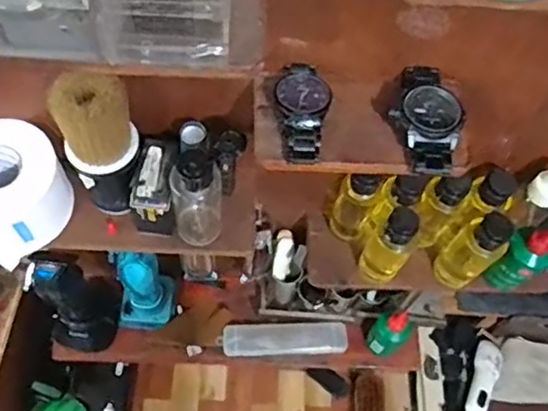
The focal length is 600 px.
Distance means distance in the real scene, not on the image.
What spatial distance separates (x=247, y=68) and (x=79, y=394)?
663 millimetres

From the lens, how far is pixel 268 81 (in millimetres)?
436

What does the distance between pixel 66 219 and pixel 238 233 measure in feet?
0.494

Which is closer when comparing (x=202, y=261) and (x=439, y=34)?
(x=439, y=34)

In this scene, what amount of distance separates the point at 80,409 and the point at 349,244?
1.520 ft

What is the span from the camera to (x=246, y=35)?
1.051 feet

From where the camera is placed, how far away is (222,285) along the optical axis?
819 mm

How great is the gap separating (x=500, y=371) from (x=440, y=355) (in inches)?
3.84

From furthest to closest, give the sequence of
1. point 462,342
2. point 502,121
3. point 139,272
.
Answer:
point 462,342
point 139,272
point 502,121

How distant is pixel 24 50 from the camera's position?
286mm

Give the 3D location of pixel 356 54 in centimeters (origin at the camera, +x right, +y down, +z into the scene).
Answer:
(5.7, -10.6, 42.7)

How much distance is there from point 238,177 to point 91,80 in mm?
179

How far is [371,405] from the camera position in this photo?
843 mm

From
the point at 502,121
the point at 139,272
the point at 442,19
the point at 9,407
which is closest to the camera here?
the point at 442,19

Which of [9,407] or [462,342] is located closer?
[9,407]

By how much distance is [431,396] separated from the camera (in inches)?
38.87

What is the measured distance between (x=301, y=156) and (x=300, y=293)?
39.6 centimetres

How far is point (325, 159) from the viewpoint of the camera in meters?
0.407

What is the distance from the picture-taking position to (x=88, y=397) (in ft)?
2.714

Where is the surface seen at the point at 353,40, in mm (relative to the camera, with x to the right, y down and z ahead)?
(54, -113, 417)

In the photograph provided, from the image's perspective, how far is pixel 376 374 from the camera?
87.1cm

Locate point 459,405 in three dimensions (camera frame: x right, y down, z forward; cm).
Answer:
(30.1, 32.6, 99.8)
